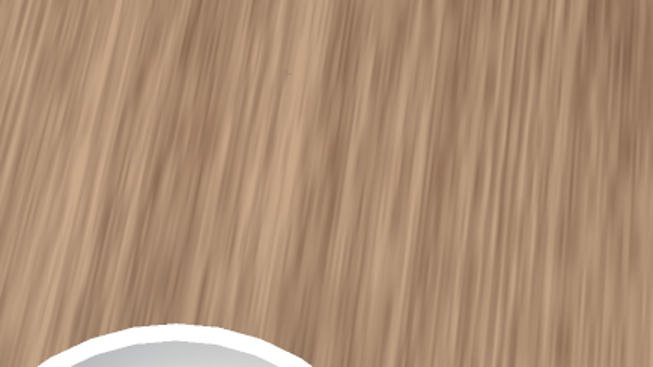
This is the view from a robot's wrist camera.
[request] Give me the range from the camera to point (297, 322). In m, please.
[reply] It's roughly 0.137 m from the lens.
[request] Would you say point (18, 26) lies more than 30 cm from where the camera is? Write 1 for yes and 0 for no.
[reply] 0
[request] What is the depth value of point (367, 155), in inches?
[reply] Approximately 5.8 in.
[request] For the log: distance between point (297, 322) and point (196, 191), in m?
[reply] Just about 0.037 m.
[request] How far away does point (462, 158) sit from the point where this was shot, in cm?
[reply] I'd say 14.7 cm.
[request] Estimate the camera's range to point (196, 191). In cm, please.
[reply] Estimated at 14.4 cm.
